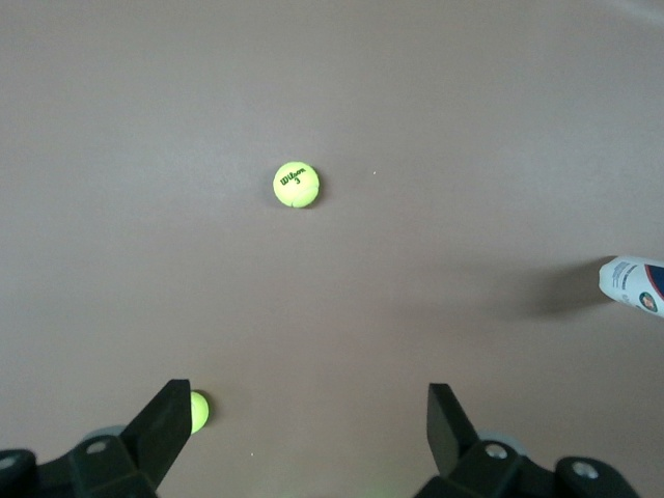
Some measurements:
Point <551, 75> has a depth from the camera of 608 millimetres.
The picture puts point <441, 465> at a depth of 131 millimetres.
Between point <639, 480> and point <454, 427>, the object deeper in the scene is point <639, 480>.
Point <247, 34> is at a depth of 625 millimetres.
